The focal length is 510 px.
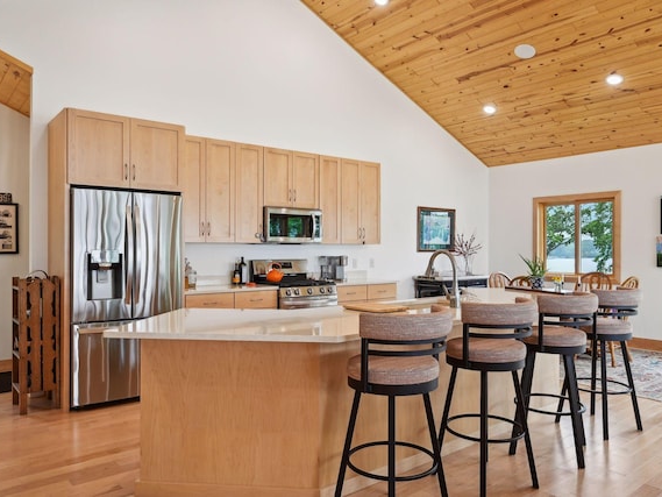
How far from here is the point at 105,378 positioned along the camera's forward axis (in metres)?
4.14

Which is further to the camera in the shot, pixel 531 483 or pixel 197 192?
pixel 197 192

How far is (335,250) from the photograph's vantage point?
6355mm

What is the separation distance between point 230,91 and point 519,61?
10.3ft

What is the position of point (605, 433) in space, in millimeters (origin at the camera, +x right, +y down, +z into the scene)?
(1842, 1240, 3418)

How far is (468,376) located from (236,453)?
1601mm

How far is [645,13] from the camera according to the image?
4.48m

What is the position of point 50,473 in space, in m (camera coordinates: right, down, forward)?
(-1.59, 1.28, 2.94)

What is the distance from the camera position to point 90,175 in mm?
4071

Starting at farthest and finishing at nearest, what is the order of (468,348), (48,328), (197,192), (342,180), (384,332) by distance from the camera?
(342,180)
(197,192)
(48,328)
(468,348)
(384,332)

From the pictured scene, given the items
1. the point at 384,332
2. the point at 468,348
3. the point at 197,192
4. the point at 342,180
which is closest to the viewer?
the point at 384,332

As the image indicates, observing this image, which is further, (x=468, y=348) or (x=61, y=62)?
(x=61, y=62)

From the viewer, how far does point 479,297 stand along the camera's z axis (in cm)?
391

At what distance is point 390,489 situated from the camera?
2.29 m

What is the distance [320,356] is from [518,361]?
107 cm

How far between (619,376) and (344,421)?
3663 millimetres

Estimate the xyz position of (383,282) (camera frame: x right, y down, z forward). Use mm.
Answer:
(632, 406, 6180)

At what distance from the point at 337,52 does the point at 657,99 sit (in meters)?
3.67

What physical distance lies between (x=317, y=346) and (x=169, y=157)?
103 inches

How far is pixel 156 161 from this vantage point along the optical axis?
4.37 m

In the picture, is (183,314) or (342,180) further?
(342,180)

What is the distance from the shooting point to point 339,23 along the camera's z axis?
6186mm

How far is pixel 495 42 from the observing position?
544cm
